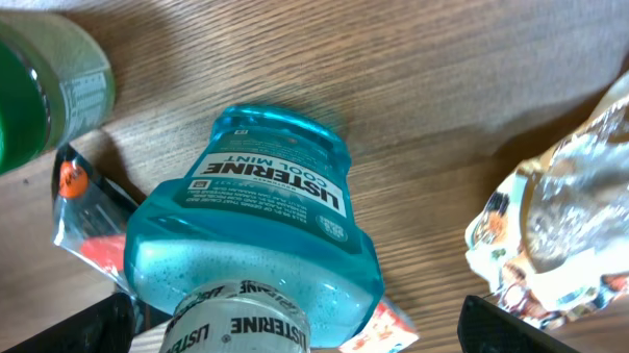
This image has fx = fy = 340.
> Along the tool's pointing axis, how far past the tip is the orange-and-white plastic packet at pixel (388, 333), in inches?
Estimated 4.1 inches.
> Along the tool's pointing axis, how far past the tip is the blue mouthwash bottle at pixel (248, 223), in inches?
Estimated 0.4 inches.
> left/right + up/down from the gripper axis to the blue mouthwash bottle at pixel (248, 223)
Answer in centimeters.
The alignment correction needed for the blue mouthwash bottle at pixel (248, 223) in gripper coordinates is 1.4 centimeters to the left and 2.2 centimeters up.
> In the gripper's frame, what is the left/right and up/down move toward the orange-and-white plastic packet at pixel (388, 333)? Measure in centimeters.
Move the gripper 6.6 centimeters to the right and 12.6 centimeters down.
